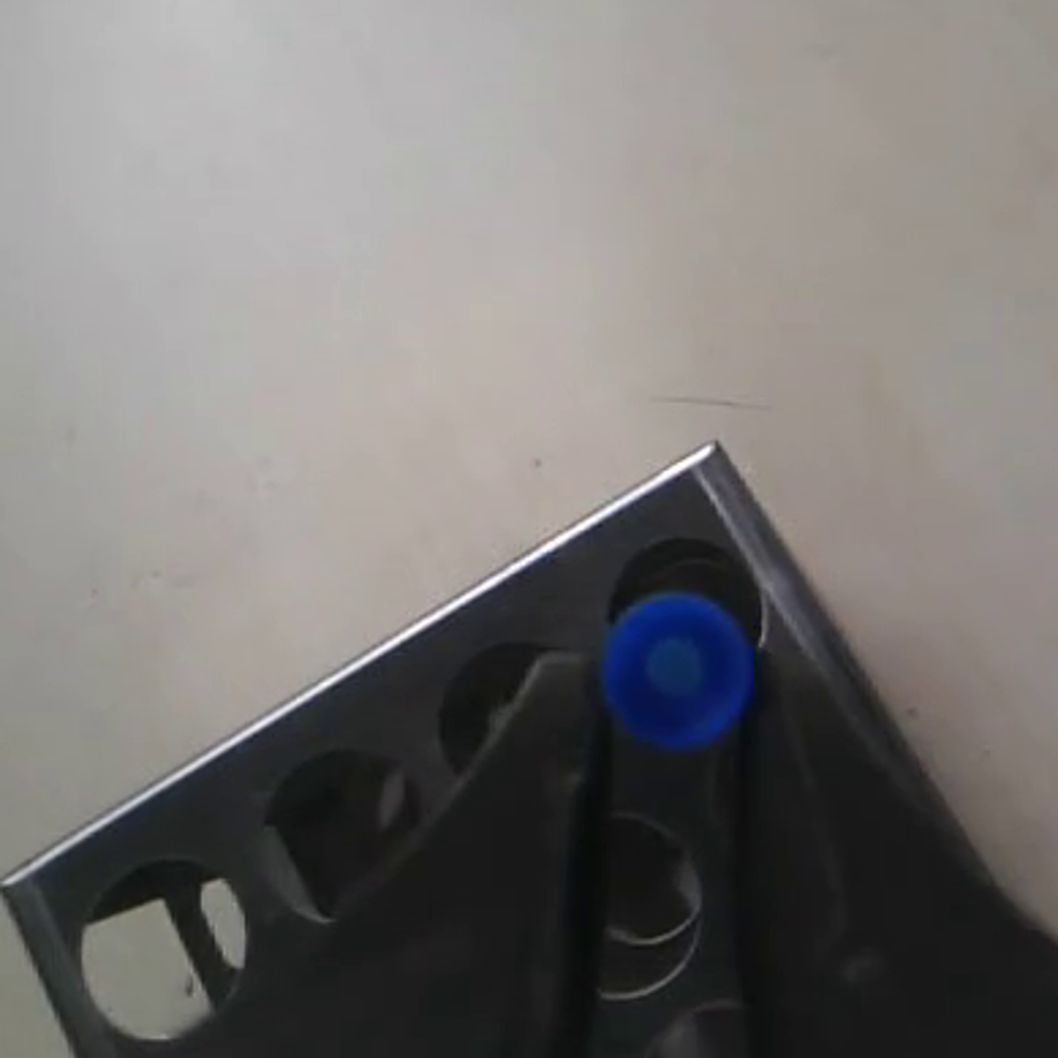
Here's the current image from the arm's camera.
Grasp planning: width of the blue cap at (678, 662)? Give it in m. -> It measures about 0.011 metres.
